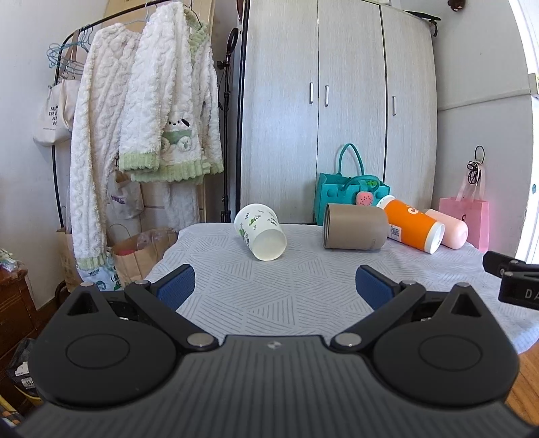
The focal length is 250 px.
Tell me if the white cup at (257, 224) would slide into a 8.7 cm opening without touching the sides. (yes/no) yes
what depth is the white cup at (257, 224) at
Answer in cm. approximately 36 cm
which of the grey patterned cloth at (304, 292) and the teal bag at (334, 189) does the camera see from farther away the teal bag
